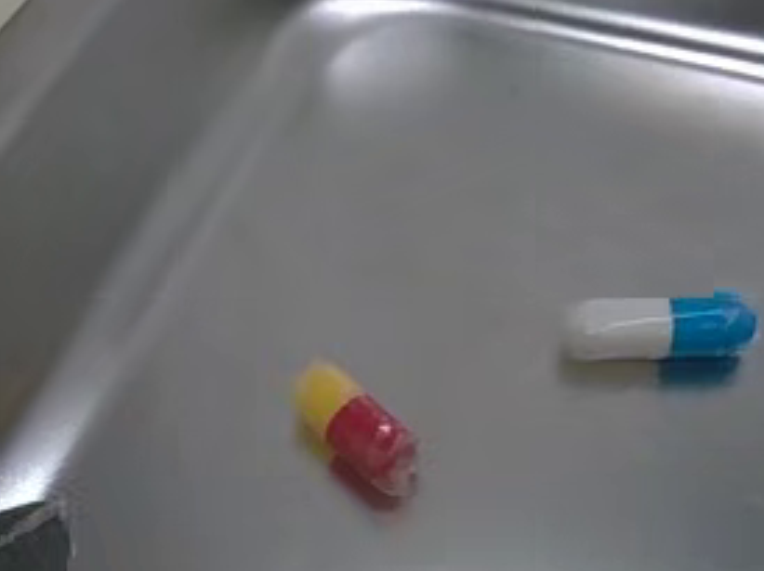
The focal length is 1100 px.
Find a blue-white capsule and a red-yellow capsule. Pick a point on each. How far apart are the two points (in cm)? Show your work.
Blue-white capsule: at (609, 327), depth ≈ 13.6 cm
Red-yellow capsule: at (372, 444), depth ≈ 12.3 cm
Difference across the image ≈ 3.3 cm
Depth difference = 13.6 − 12.3 = 1.3 cm
Distance = √(difference across the image² + depth difference²) = √(3.3² + 1.3²) = 3.5 cm
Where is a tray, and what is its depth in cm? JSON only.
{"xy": [416, 71], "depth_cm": 17.1}
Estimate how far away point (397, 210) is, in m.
0.155
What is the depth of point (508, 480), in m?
0.129
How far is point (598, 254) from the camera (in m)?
0.149
